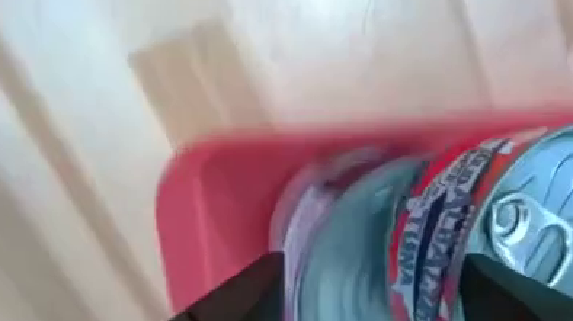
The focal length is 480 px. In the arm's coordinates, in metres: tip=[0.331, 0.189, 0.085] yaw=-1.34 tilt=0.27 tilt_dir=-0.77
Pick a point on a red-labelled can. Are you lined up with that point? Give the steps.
Red-labelled can: at (519, 256)
Where the gripper would land: (342, 235)
Offset right in the picture: about 0.039 m
Offset up in the picture: about 0.000 m
Picture right, in the arm's axes = (cos(yaw), sin(yaw)) = (cos(-1.34), sin(-1.34)) = (0.229, -0.973)
Picture up, in the arm's axes = (-sin(yaw), cos(yaw)) = (0.973, 0.229)
Move = offset right * picture right + offset up * picture up = 0.039 * (0.229, -0.973) + 0.000 * (0.973, 0.229) = (0.009, -0.038) m
New position = tip + move = (0.331, 0.189) + (0.009, -0.038) = (0.340, 0.151) m
Length of the move = sqrt(0.009^2 + (-0.038)^2) = 0.039 m
Lined up (within 0.02 m)? 0.039 >= 0.02, so no
